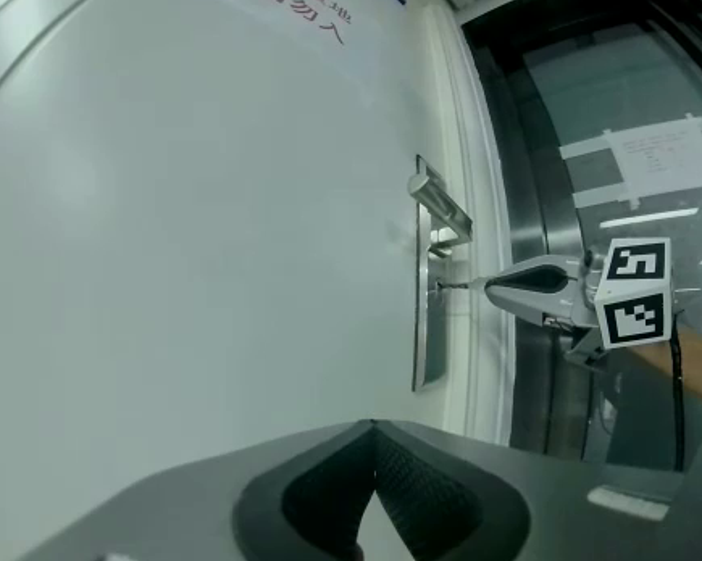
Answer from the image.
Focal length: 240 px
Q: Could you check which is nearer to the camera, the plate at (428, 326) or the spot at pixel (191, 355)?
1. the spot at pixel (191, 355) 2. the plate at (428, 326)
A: 1
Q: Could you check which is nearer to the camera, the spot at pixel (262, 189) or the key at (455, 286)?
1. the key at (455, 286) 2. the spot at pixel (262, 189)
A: 2
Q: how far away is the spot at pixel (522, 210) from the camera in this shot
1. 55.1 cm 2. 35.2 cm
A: 1
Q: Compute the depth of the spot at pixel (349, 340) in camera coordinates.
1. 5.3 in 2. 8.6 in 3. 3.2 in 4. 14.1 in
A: 2
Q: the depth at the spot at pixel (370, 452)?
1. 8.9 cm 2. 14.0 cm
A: 1
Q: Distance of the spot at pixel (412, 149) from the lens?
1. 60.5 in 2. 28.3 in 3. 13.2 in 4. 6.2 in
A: 3
